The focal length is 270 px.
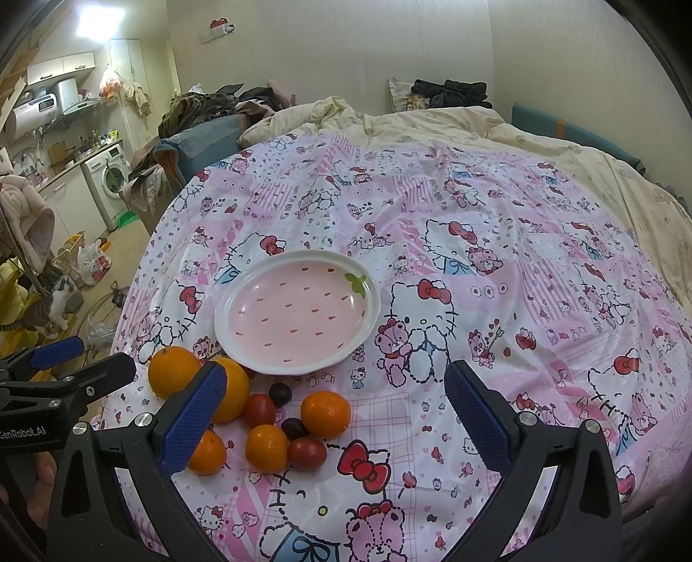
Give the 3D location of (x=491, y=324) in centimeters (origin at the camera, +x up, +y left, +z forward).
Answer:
(-4.3, -18.6, 27.9)

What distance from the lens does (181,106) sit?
663 millimetres

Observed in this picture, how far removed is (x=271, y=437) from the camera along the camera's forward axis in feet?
0.620

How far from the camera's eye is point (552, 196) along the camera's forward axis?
18.86 inches

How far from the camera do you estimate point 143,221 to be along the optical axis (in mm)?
772

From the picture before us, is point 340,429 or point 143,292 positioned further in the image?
point 143,292

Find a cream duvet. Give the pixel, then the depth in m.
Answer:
[433, 126], 1.021 m

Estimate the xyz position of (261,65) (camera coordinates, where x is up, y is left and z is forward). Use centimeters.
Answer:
(132.8, 43.8, 112.9)

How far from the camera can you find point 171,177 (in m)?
0.483

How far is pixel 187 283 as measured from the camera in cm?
35.0

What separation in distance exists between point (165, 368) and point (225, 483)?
0.127m

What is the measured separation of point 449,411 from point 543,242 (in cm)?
34.4

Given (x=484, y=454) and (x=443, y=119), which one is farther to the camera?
(x=443, y=119)

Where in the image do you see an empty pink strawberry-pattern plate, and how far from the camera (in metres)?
[299,311], 0.332 metres

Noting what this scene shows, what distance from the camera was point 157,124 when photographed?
2144 mm

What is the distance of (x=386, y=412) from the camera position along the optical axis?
0.715ft

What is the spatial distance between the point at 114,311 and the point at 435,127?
73.98 inches

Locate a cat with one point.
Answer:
(52, 307)

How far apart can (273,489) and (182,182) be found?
59.7 cm
